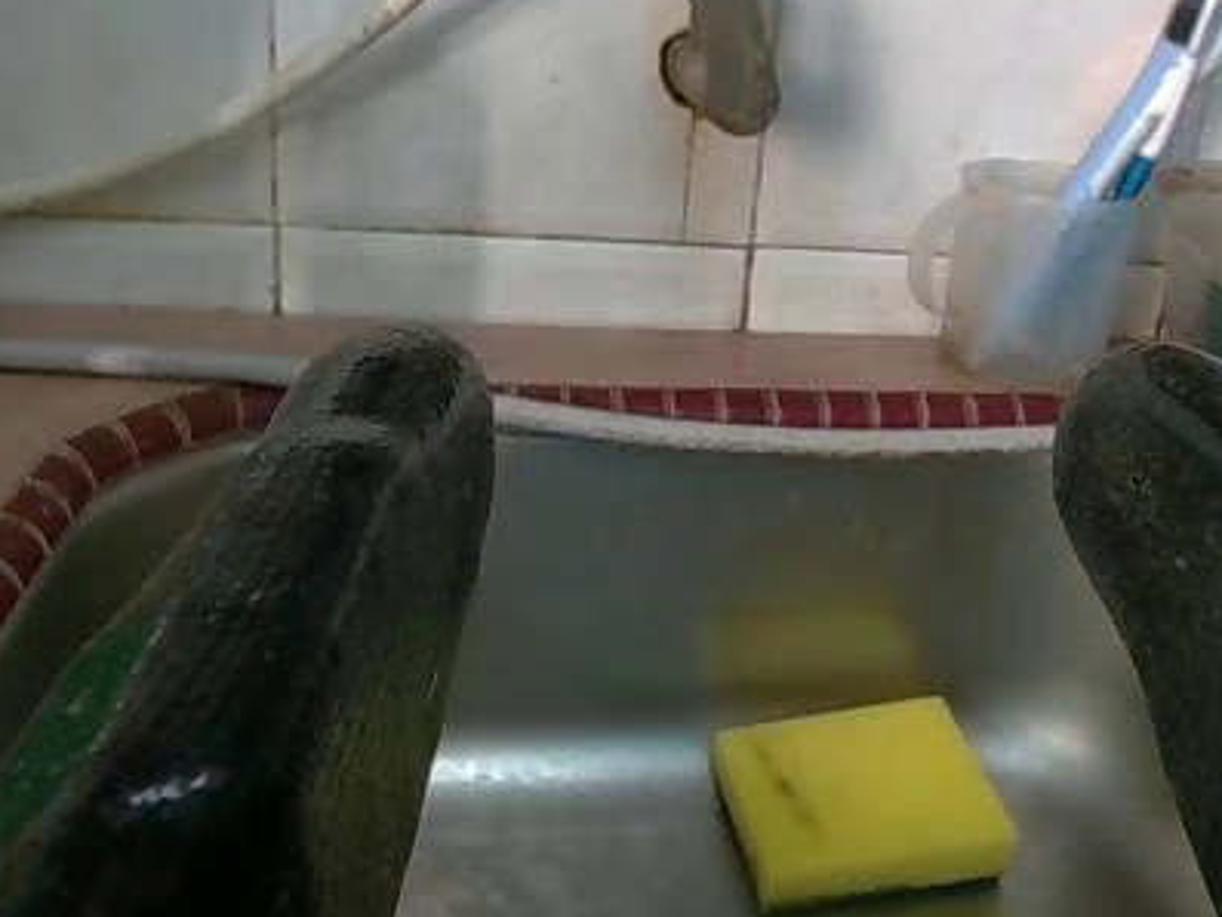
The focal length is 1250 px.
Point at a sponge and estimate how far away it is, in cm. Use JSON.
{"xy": [866, 798], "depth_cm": 45.5}
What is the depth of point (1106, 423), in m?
0.098
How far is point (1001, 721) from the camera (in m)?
0.501
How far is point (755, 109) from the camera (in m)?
0.425
